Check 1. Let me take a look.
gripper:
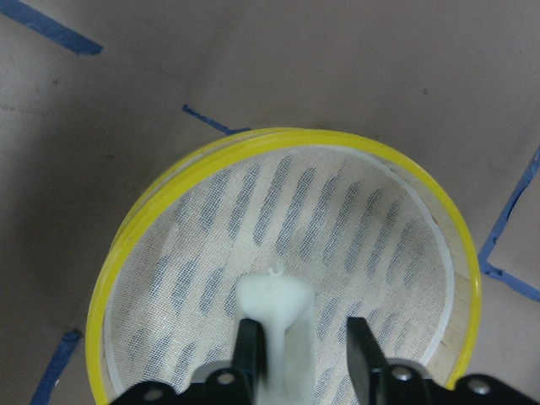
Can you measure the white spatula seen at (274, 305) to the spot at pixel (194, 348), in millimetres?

92 millimetres.

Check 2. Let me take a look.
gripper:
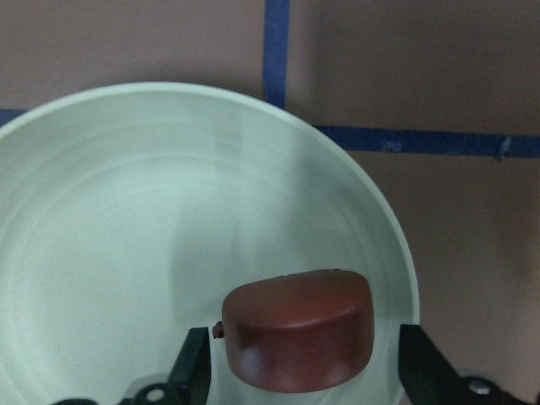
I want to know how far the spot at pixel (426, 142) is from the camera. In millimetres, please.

173 millimetres.

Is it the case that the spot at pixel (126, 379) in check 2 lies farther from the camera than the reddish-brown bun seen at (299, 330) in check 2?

Yes.

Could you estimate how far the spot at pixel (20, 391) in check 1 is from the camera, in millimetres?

240 millimetres.

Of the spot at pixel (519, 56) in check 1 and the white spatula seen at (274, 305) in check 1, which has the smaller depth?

The white spatula seen at (274, 305) in check 1.

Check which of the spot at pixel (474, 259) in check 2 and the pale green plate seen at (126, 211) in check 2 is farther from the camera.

The spot at pixel (474, 259) in check 2.

